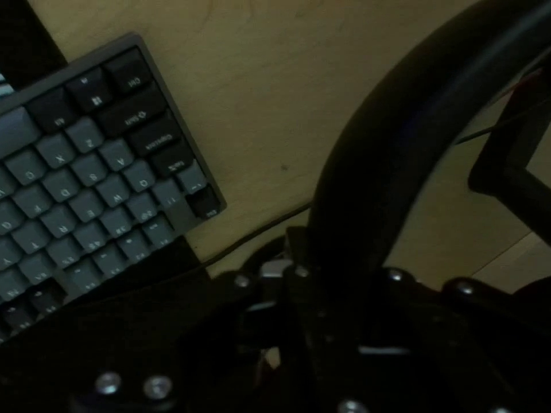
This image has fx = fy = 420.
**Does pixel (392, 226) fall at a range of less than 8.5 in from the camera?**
Yep

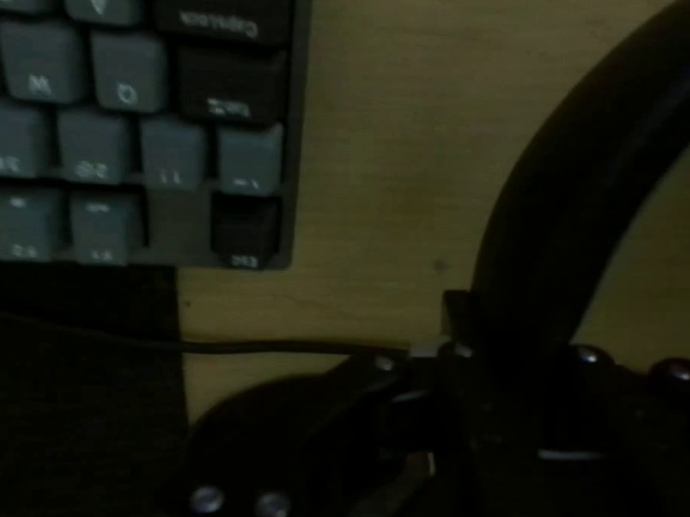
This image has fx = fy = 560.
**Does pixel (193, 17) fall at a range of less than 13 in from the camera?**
Yep

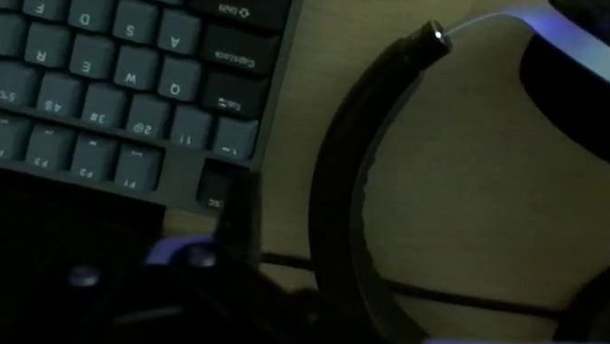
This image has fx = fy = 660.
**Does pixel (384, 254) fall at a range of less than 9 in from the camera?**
Nope

